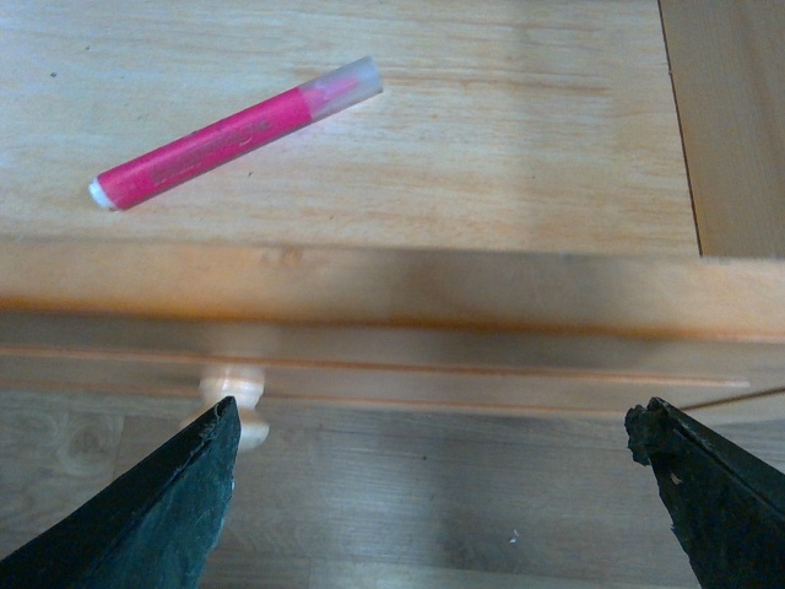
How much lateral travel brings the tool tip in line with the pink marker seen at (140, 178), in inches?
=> left: 4.4
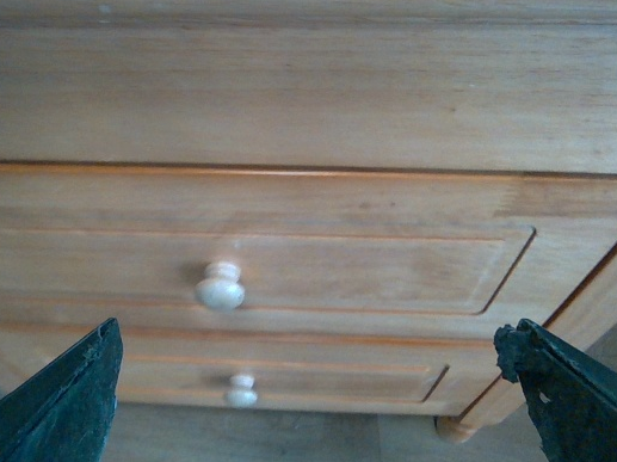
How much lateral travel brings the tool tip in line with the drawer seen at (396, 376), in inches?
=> right: 3.3
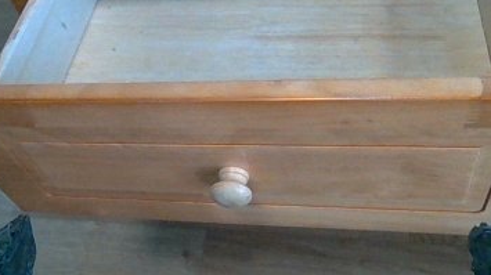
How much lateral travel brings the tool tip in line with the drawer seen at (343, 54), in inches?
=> right: 3.9
